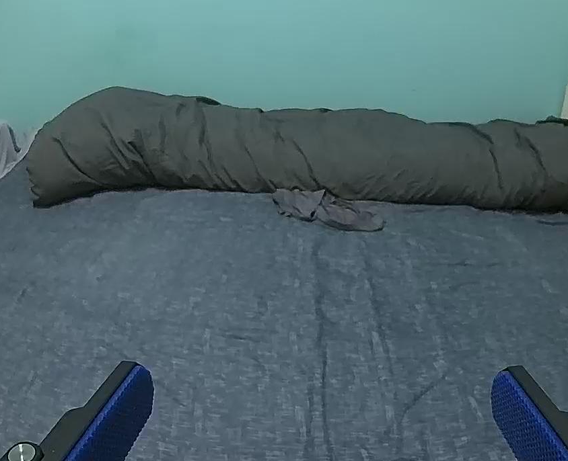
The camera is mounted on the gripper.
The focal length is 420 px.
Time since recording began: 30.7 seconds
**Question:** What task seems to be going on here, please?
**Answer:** Possibly picking up or tidying fabric

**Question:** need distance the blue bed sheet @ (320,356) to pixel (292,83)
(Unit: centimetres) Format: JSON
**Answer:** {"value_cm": 94.7}

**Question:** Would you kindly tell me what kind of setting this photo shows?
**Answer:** A bed beside a wall

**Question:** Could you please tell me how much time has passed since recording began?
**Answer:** 30.7 seconds have passed since recording began.

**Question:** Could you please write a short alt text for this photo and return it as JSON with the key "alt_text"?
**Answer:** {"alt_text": "A gripper's view of a bed with a blue-grey sheet, a long dark rolled bundle along a teal wall, and a small crumpled cloth."}

